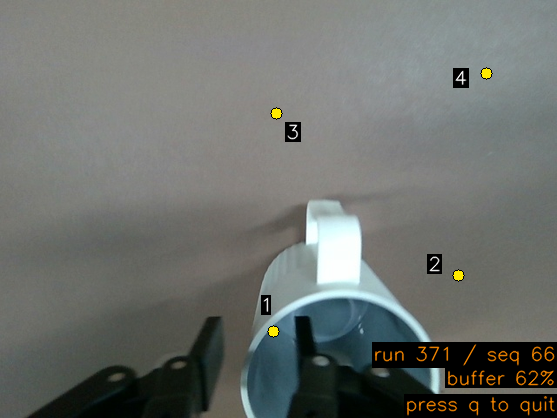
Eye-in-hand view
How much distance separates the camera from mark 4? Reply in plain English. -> The camera sees mark 4 at a depth of 0.21 metres.
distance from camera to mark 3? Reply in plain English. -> Looking through the camera, mark 3 is about 0.21 metres away.
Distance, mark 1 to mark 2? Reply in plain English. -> The real-world distance between mark 1 and mark 2 is approximately 0.13 metres.
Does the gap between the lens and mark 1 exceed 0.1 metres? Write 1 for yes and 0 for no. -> 1
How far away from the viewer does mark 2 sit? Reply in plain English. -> Mark 2 is at a depth of 0.23 metres.
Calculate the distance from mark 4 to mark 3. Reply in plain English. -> Mark 4 and mark 3 are 0.13 metres apart.
